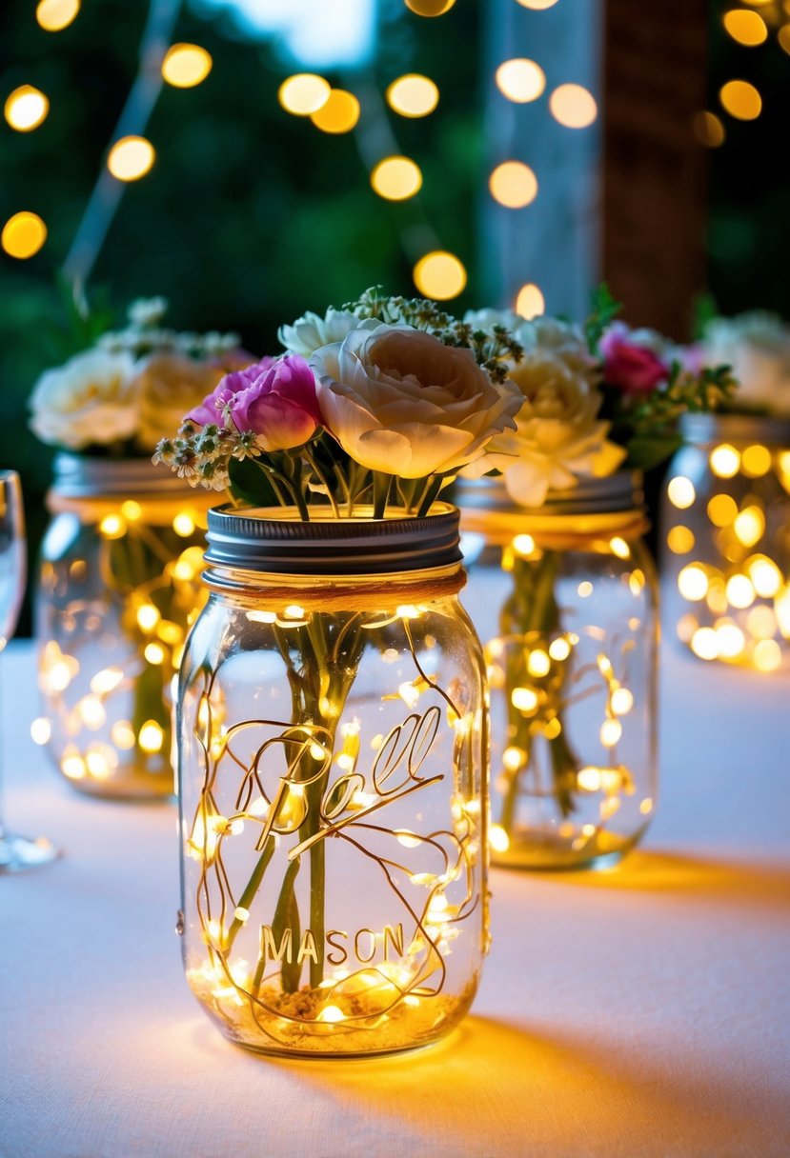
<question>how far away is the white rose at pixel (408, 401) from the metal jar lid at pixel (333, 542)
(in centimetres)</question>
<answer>5.0 cm</answer>
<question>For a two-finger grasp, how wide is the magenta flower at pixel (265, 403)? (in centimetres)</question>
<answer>3.7 cm</answer>
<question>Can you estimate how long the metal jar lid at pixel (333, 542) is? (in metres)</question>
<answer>0.075 m</answer>
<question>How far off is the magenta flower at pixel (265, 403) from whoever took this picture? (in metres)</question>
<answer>0.639 m</answer>
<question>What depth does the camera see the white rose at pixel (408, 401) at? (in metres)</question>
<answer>0.632 m</answer>
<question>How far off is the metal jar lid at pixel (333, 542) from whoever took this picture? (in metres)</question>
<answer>0.649 m</answer>
